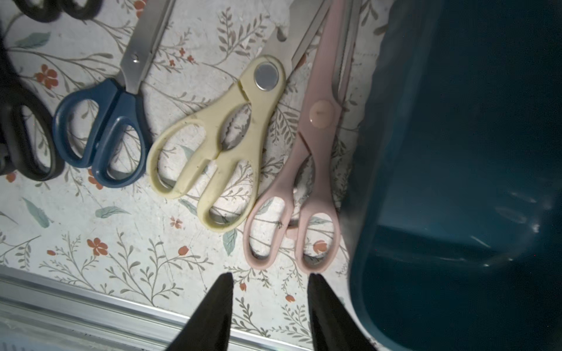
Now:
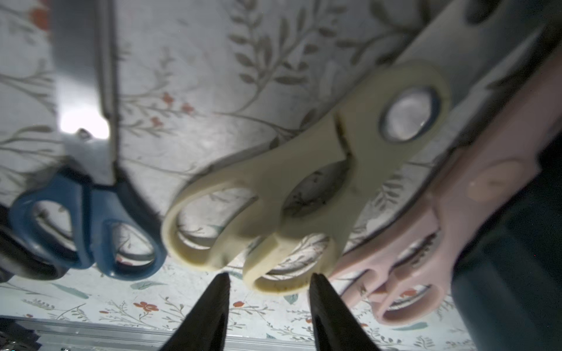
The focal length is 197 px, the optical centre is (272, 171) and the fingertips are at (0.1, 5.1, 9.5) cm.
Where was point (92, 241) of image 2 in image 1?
[101, 139]
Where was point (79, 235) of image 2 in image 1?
[95, 131]
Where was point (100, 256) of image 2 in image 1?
[99, 156]
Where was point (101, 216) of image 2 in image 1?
[119, 115]
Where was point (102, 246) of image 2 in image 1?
[105, 146]
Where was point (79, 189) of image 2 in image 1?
[115, 91]
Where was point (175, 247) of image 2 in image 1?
[152, 168]
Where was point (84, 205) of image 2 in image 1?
[111, 105]
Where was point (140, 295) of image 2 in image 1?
[99, 226]
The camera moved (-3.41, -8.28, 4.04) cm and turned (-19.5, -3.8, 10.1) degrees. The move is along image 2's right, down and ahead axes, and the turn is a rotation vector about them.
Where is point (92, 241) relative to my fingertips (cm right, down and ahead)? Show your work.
Same point in image 1: (101, 139)
Lens distortion: small
Corrected for the turn = (101, 139) rotated by (19.5, 3.8, -10.1) degrees = (100, 100)
Shift in y = 100 - 241 = -141 px
Pixels from centre = 100 - 171 = -71 px
Depth = (focal length * move down - pixels from centre * move ahead) / shift = (197 * (-8.28) - (-71) * 4.04) / (-141) = (-1631.16 - (-286.84)) / (-141) = -1344.32 / (-141) = 9.5 cm
Right of the camera: about -8.7 cm
Down from the camera: about 3.1 cm
From the fingertips = (right, down, depth) - fingertips = (-8.7, 3.1, 9.5) - (0.1, 5.1, 9.5) = (-8.8, -2.0, 0.0) cm
Would the fingertips close on that exact spot? no
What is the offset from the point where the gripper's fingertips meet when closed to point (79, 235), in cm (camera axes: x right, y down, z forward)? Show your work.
Same point in image 1: (95, 131)
Lens distortion: small
Corrected for the turn = (95, 131) rotated by (19.5, 3.8, -10.1) degrees = (90, 93)
Shift in y = 93 - 235 = -142 px
Pixels from centre = 93 - 171 = -78 px
Depth = (focal length * move down - pixels from centre * move ahead) / shift = (197 * (-8.28) - (-78) * 4.04) / (-142) = (-1631.16 - (-315.12)) / (-142) = -1316.04 / (-142) = 9.3 cm
Right of the camera: about -9.1 cm
Down from the camera: about 2.8 cm
From the fingertips = (right, down, depth) - fingertips = (-9.1, 2.8, 9.3) - (0.1, 5.1, 9.5) = (-9.2, -2.3, -0.2) cm
Would the fingertips close on that exact spot? no
